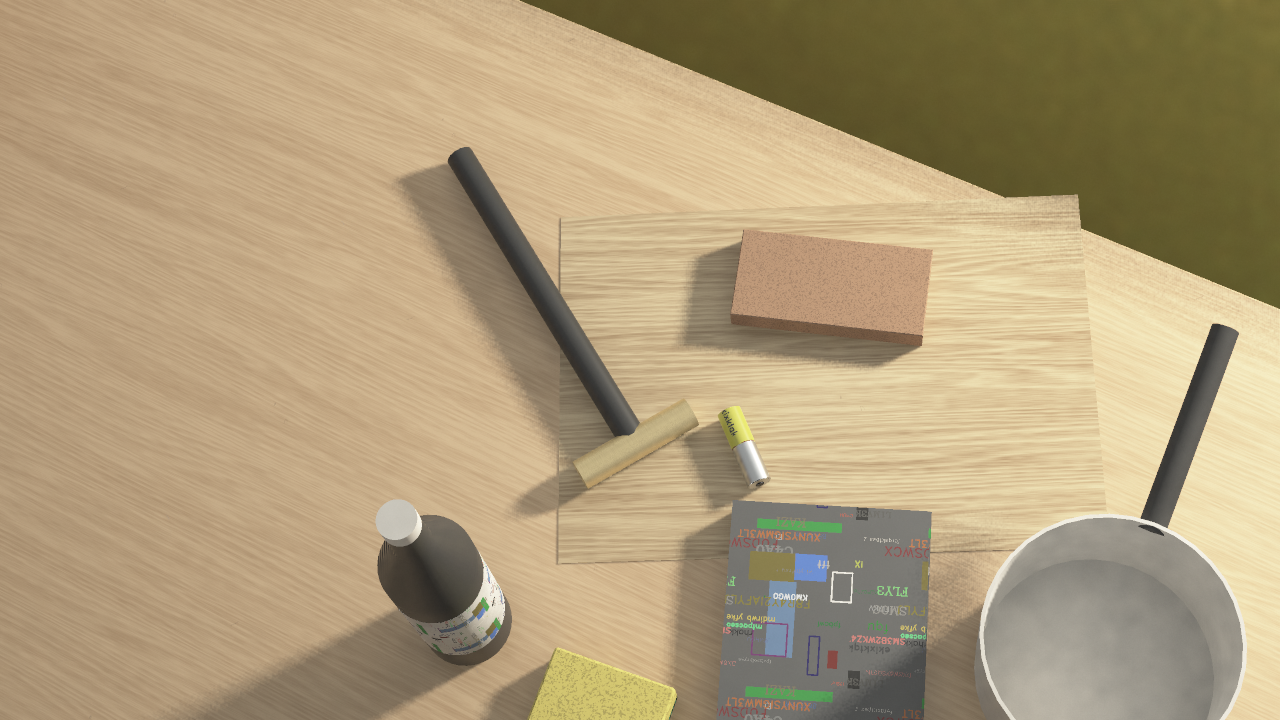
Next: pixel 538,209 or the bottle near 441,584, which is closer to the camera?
That would be the bottle near 441,584.
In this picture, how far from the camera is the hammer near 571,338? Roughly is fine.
It's roughly 1.8 meters from the lens.
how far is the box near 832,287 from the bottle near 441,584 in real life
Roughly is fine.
About 0.5 meters apart.
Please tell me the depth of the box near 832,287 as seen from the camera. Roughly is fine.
Looks like 1.8 meters.
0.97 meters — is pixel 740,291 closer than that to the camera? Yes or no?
No
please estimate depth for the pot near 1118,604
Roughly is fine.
Maybe 1.7 meters.
